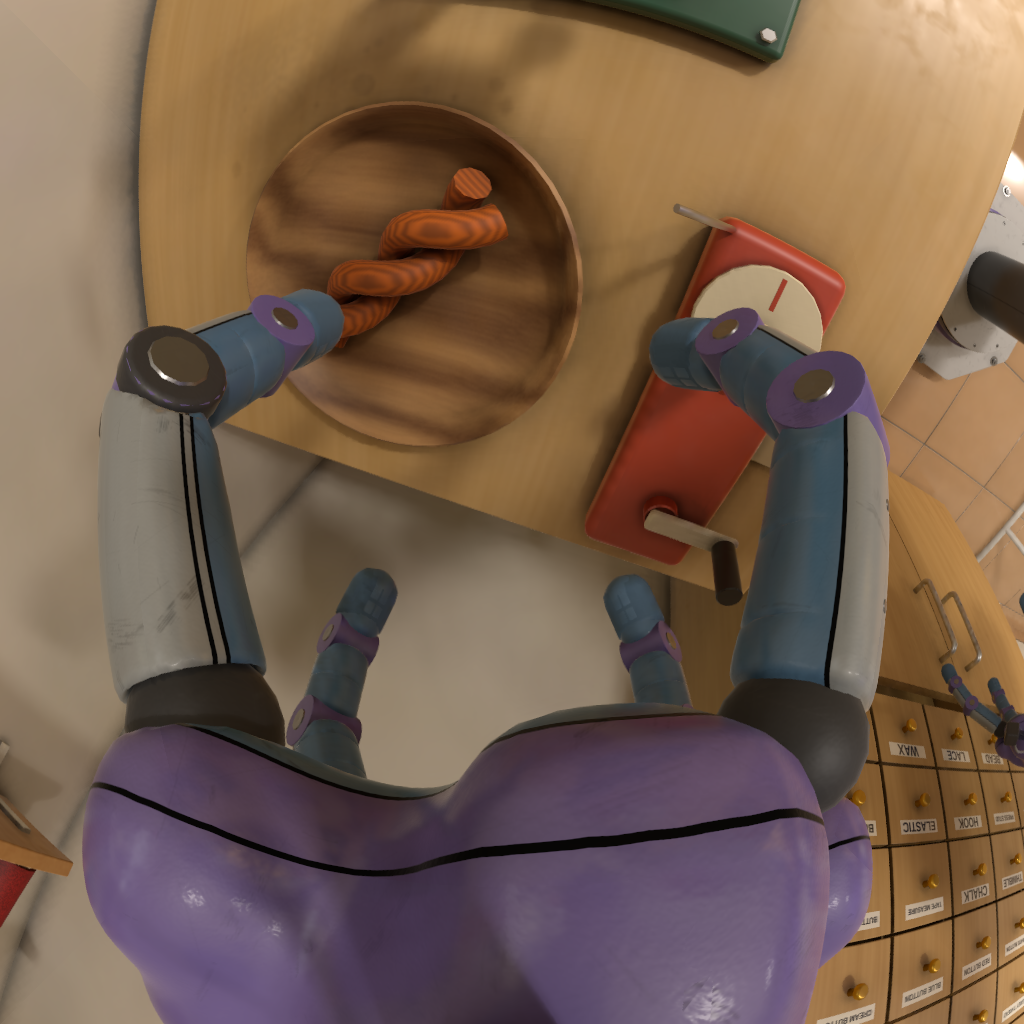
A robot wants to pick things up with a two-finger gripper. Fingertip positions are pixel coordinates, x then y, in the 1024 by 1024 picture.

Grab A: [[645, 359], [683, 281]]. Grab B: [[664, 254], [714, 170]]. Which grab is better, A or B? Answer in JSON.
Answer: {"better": "B", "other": "misses"}

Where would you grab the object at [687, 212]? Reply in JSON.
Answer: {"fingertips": [[691, 243], [714, 193]]}

